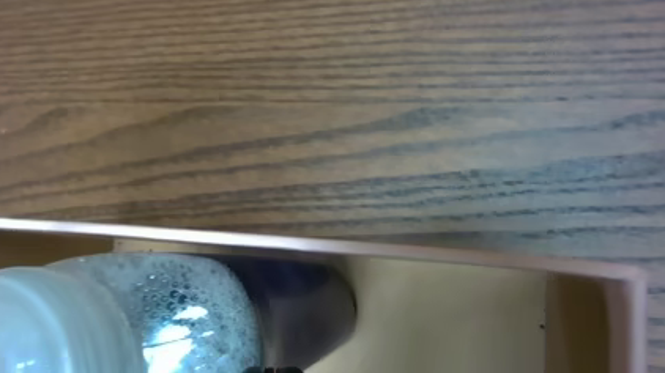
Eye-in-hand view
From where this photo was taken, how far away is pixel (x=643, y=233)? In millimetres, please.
Around 178 millimetres.

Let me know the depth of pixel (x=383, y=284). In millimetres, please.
Around 195 millimetres.

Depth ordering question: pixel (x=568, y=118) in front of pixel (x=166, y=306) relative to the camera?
No.

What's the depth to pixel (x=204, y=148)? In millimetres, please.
Around 225 millimetres.

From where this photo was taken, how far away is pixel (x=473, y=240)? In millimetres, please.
Around 191 millimetres.

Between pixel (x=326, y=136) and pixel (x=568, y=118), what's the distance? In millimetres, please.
Around 86 millimetres.

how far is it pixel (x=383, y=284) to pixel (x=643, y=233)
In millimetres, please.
Around 85 millimetres.

